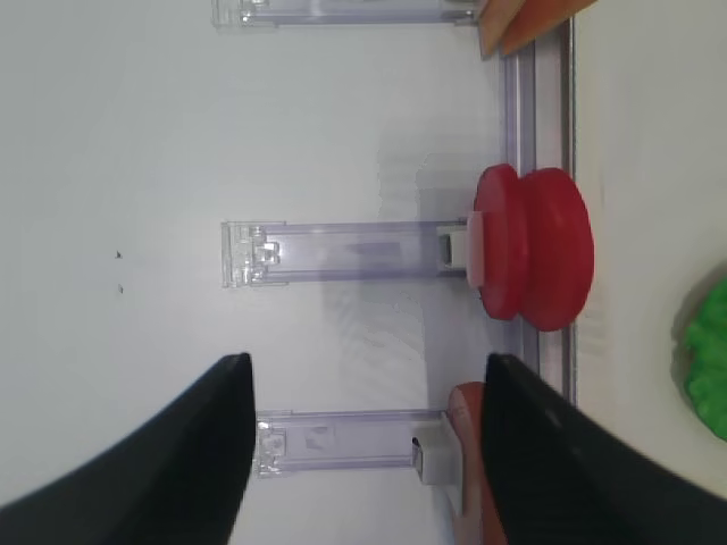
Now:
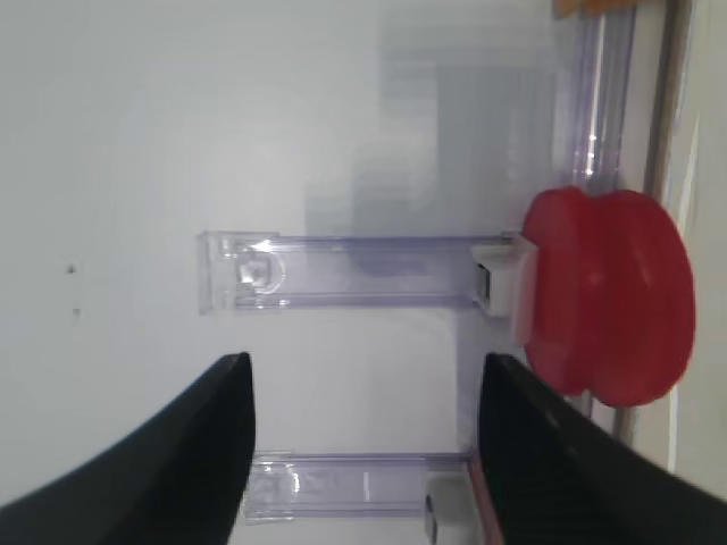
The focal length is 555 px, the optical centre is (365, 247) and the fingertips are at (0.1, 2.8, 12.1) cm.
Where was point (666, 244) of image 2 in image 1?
[571, 197]
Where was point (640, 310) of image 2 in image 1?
[555, 245]
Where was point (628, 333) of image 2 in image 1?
[548, 264]
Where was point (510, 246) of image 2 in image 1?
[464, 225]
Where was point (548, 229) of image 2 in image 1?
[487, 195]
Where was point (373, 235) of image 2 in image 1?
[360, 221]
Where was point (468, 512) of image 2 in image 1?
[449, 442]
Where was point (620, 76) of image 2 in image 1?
[533, 99]
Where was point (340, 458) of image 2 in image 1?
[336, 414]
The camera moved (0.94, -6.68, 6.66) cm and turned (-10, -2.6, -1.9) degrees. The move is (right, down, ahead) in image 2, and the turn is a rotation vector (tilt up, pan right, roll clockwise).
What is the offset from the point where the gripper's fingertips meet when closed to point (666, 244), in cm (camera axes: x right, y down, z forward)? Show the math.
In image 1: (571, 197)
Lens distortion: small
Corrected for the turn = (571, 197) rotated by (10, 2.6, 1.9) degrees = (610, 103)
Disparity in y = 103 - 244 = -141 px
Pixels from centre = 103 - 247 = -144 px
Depth = (focal length * move down - pixels from centre * move ahead) / disparity = (555 * (-6.68) - (-144) * 6.66) / (-141) = (-3707.4 - (-959.04)) / (-141) = -2748.36 / (-141) = 19.5 cm
Right of the camera = (x - centre x) * depth / focal length = (666 - 365) * 19.5 / 555 = 10.6 cm
Down from the camera = (y - centre y) * depth / focal length = (244 - 247) * 19.5 / 555 = -0.1 cm
Offset = (right, down, depth) - fingertips = (10.6, -0.1, 19.5) - (0.1, 2.8, 12.1) = (10.5, -2.9, 7.4) cm
Would the fingertips close on that exact spot? no
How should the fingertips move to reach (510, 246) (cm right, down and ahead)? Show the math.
In image 1: (464, 225)
Lens distortion: small
Corrected for the turn = (464, 225) rotated by (10, 2.6, 1.9) degrees = (495, 129)
Disparity in y = 129 - 246 = -117 px
Pixels from centre = 129 - 247 = -118 px
Depth = (focal length * move down - pixels from centre * move ahead) / disparity = (555 * (-6.68) - (-118) * 6.66) / (-117) = (-3707.4 - (-785.88)) / (-117) = -2921.52 / (-117) = 25.0 cm
Right of the camera = (x - centre x) * depth / focal length = (510 - 365) * 25.0 / 555 = 6.5 cm
Down from the camera = (y - centre y) * depth / focal length = (246 - 247) * 25.0 / 555 = 0.0 cm
Offset = (right, down, depth) - fingertips = (6.5, 0.0, 25.0) - (0.1, 2.8, 12.1) = (6.4, -2.8, 12.9) cm
Would the fingertips close on that exact spot? no
